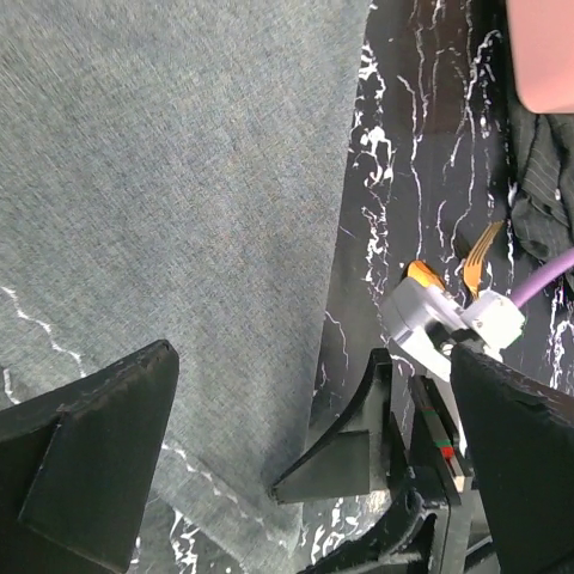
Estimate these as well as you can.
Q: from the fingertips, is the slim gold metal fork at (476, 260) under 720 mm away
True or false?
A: true
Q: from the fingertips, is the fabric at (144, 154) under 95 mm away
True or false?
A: false
